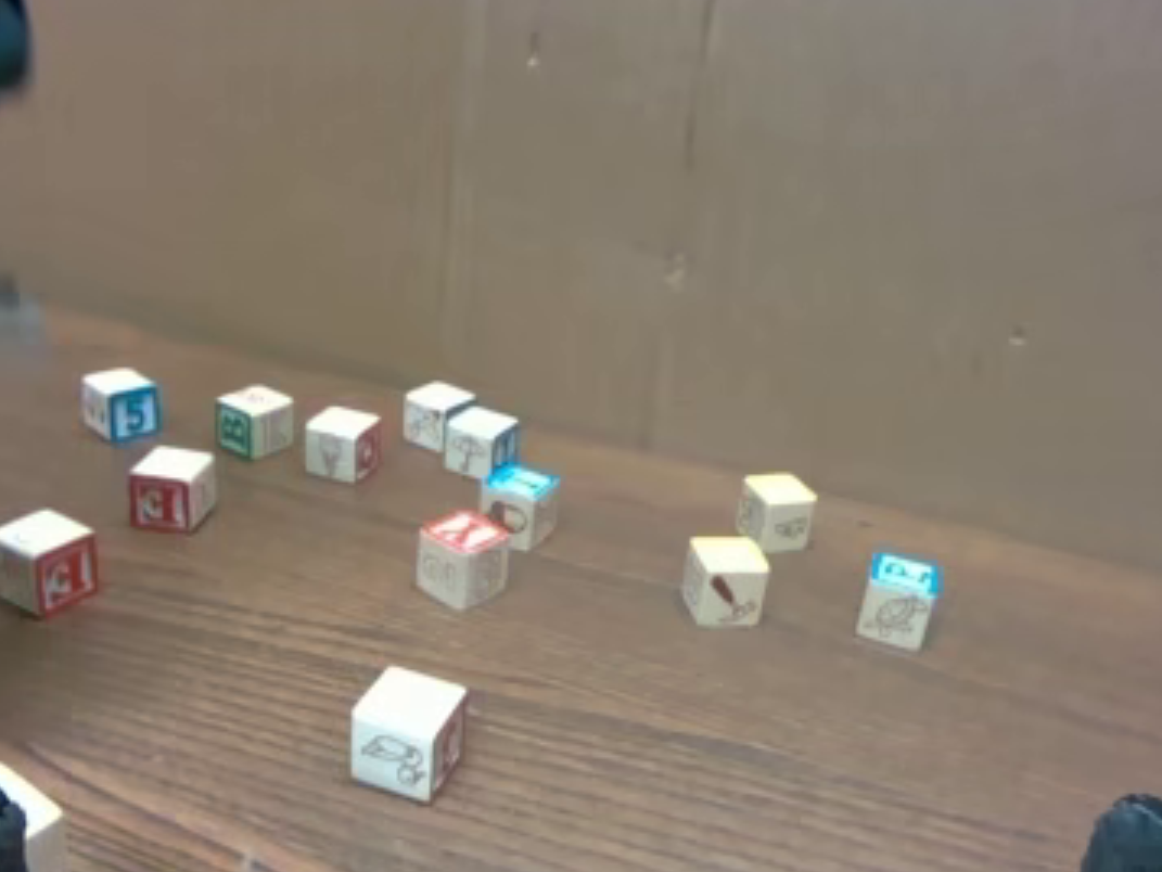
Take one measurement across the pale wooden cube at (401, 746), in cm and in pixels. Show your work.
True size ≈ 3.9 cm
Endpoints: (388, 787), (425, 676)
Size in pixels = √((425 − 388)² + (787 − 676)²) = 117 px
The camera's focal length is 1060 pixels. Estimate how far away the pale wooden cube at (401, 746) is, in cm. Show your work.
Depth = focal length × true size ÷ size in pixels = 1060 × 3.9 ÷ 117 = 35.3 cm
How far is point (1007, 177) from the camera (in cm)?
54.0
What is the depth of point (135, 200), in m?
0.754
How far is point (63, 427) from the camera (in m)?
0.600
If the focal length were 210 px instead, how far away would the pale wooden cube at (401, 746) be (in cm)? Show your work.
Depth = focal length × true size ÷ size in pixels = 210 × 3.9 ÷ 117 = 7.0 cm
